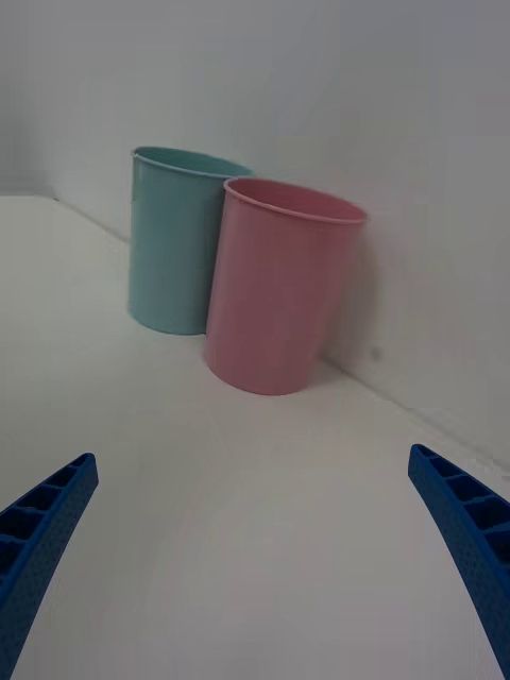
depth reading for the pink bin seen at (278,287):
440 millimeters
depth of pixel (236,311):
471 millimeters
pixel (431,224) observed depth:
466 millimeters
the light blue bin seen at (171,239) depth:
517 millimeters
camera depth of pixel (104,2):
710 millimeters
Euclidean the pink bin seen at (278,287)–the light blue bin seen at (171,239):
164 millimeters
more distant of pixel (296,9) / pixel (428,39):
Pixel (296,9)
depth reading for pixel (111,202):
859 millimeters
